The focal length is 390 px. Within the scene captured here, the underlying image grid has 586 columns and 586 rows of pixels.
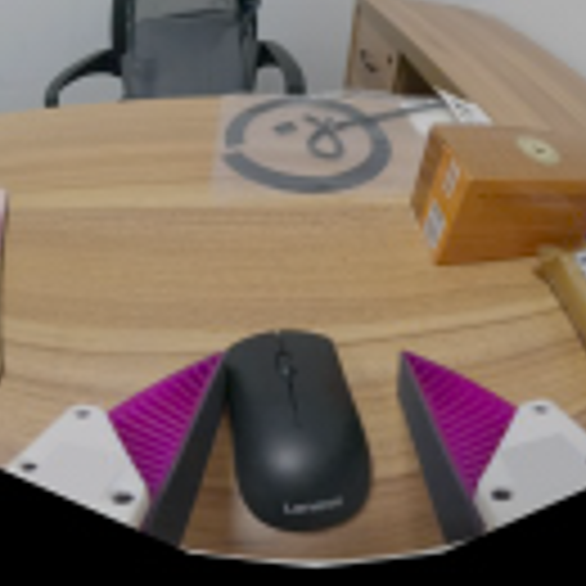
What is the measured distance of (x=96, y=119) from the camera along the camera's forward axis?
14.08 inches

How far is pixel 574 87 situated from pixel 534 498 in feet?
2.75

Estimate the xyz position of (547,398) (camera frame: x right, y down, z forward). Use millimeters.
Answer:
(153, 74, 200)

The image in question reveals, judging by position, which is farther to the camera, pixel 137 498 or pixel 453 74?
pixel 453 74

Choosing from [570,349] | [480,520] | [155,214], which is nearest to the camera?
[480,520]

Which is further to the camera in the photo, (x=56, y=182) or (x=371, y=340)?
(x=56, y=182)

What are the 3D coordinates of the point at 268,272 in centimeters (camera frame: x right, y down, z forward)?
(-1.6, -1.3, 25.2)

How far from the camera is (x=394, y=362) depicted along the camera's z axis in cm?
21.7

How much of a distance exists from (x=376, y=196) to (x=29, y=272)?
0.27 meters

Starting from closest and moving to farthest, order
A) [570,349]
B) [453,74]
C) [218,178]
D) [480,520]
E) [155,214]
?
[480,520] → [570,349] → [155,214] → [218,178] → [453,74]

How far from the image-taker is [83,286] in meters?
0.23

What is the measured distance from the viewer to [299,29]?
1244 mm

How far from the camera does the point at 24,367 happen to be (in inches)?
7.62

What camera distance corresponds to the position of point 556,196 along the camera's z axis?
0.731 feet

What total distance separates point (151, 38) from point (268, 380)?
925 millimetres

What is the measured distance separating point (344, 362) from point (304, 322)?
3.4 centimetres

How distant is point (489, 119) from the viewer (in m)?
0.41

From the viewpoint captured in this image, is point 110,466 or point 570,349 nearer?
point 110,466

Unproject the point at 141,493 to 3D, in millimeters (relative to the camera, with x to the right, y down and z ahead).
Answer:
(-35, 48, 77)

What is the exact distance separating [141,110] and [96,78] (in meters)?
1.33

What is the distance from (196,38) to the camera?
0.77 meters

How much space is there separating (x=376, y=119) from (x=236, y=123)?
146 mm

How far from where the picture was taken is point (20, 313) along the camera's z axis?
0.21 m
